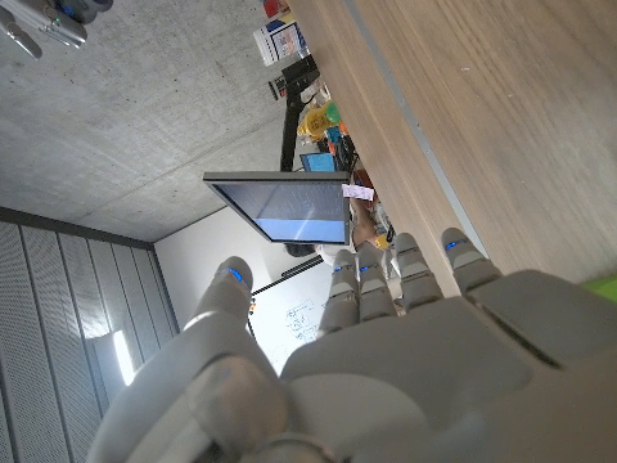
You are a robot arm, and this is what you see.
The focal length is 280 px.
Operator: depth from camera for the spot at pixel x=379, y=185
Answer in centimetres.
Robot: Its depth is about 53 cm.
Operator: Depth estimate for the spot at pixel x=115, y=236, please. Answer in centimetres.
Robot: Somewhere near 222 cm.
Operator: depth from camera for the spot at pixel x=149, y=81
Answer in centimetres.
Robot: Somewhere near 122 cm.
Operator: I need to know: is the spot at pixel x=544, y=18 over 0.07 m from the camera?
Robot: Yes
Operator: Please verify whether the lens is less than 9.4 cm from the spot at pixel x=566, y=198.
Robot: No
